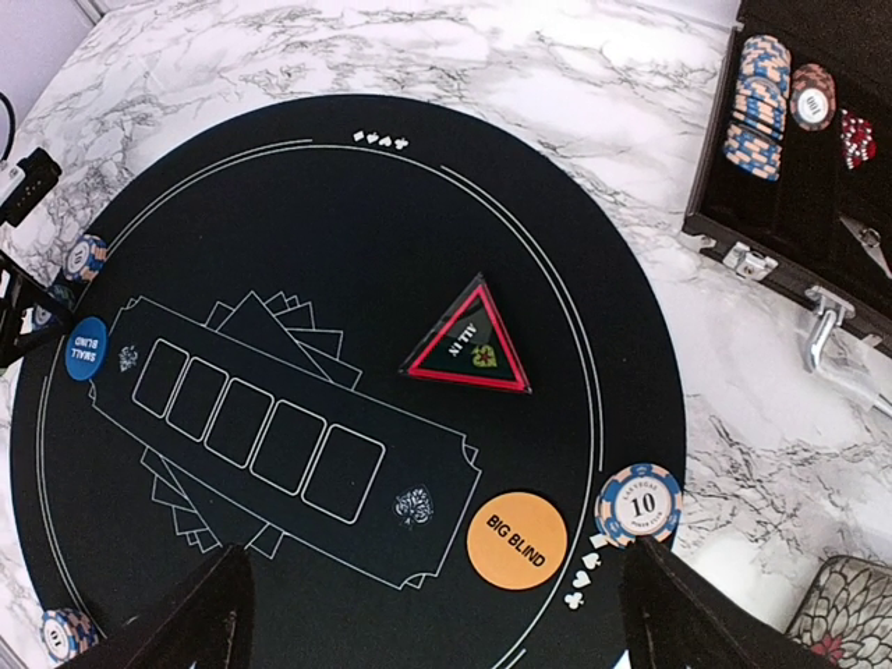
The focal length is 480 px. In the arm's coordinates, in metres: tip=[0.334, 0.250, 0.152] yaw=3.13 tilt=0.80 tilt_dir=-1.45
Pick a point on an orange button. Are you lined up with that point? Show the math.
Orange button: pixel (516, 533)
Going straight down, the gripper lands at: (476, 528)
Gap right in the image: about 0.019 m
Gap up in the image: about -0.003 m
Image right, in the arm's axes = (cos(yaw), sin(yaw)) = (cos(3.13), sin(3.13)) = (-1.000, 0.012)
Image up, in the arm's axes = (-sin(yaw), cos(yaw)) = (-0.012, -1.000)
Move = gap right * image right + gap up * image up = 0.019 * (-1.000, 0.012) + (-0.003) * (-0.012, -1.000) = (-0.019, 0.003) m
Goal = tip + move = (0.334, 0.250) + (-0.019, 0.003) = (0.315, 0.253) m
Length of the move = sqrt((-0.019)^2 + 0.003^2) = 0.019 m
Lined up (within 0.02 m)? 0.019 < 0.02, so yes
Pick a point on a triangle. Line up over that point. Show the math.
Triangle: pixel (466, 349)
Going straight down, the gripper lands at: (476, 528)
Gap right in the image: about -0.003 m
Gap up in the image: about 0.091 m
Image right, in the arm's axes = (cos(yaw), sin(yaw)) = (cos(3.13), sin(3.13)) = (-1.000, 0.012)
Image up, in the arm's axes = (-sin(yaw), cos(yaw)) = (-0.012, -1.000)
Move = gap right * image right + gap up * image up = -0.003 * (-1.000, 0.012) + 0.091 * (-0.012, -1.000) = (0.002, -0.091) m
Goal = tip + move = (0.334, 0.250) + (0.002, -0.091) = (0.336, 0.159) m
Length of the move = sqrt(0.002^2 + (-0.091)^2) = 0.091 m
Lined up to begin with (within 0.02 m)? 0.091 >= 0.02, so no
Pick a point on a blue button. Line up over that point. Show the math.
Blue button: pixel (88, 342)
Going straight down, the gripper lands at: (476, 528)
Gap right in the image: about -0.278 m
Gap up in the image: about 0.111 m
Image right, in the arm's axes = (cos(yaw), sin(yaw)) = (cos(3.13), sin(3.13)) = (-1.000, 0.012)
Image up, in the arm's axes = (-sin(yaw), cos(yaw)) = (-0.012, -1.000)
Move = gap right * image right + gap up * image up = -0.278 * (-1.000, 0.012) + 0.111 * (-0.012, -1.000) = (0.277, -0.114) m
Goal = tip + move = (0.334, 0.250) + (0.277, -0.114) = (0.611, 0.136) m
Length of the move = sqrt(0.277^2 + (-0.114)^2) = 0.300 m
Lined up to begin with (within 0.02 m)? 0.300 >= 0.02, so no
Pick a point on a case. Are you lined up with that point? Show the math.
Case: pixel (778, 233)
Going straight down, the gripper lands at: (476, 528)
Gap right in the image: about 0.178 m
Gap up in the image: about 0.138 m
Image right, in the arm's axes = (cos(yaw), sin(yaw)) = (cos(3.13), sin(3.13)) = (-1.000, 0.012)
Image up, in the arm's axes = (-sin(yaw), cos(yaw)) = (-0.012, -1.000)
Move = gap right * image right + gap up * image up = 0.178 * (-1.000, 0.012) + 0.138 * (-0.012, -1.000) = (-0.180, -0.136) m
Goal = tip + move = (0.334, 0.250) + (-0.180, -0.136) = (0.154, 0.114) m
Length of the move = sqrt((-0.180)^2 + (-0.136)^2) = 0.226 m
Lined up (within 0.02 m)? 0.226 >= 0.02, so no
